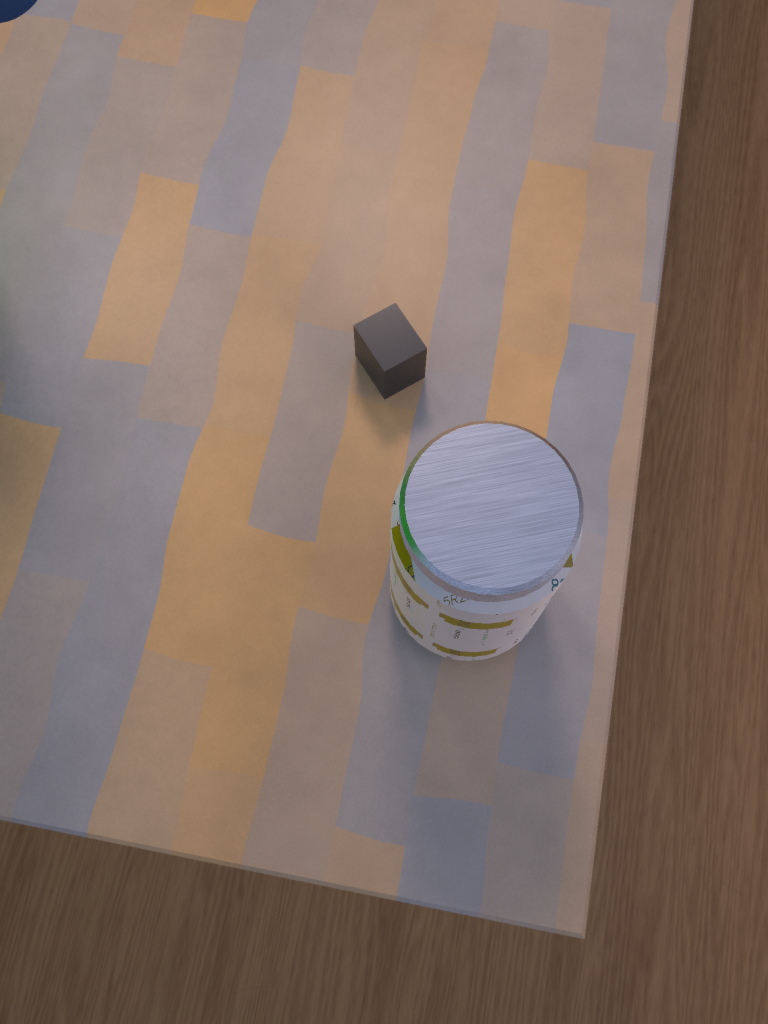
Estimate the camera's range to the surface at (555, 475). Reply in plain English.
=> Estimated at 0.366 m.
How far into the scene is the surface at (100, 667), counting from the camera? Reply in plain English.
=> Roughly 0.469 m from the viewpoint.
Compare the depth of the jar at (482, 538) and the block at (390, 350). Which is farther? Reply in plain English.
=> The block.
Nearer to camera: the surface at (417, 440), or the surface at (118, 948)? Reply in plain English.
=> The surface at (417, 440) is closer to the camera.
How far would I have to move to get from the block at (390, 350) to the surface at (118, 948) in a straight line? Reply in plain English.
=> I get 0.790 m.
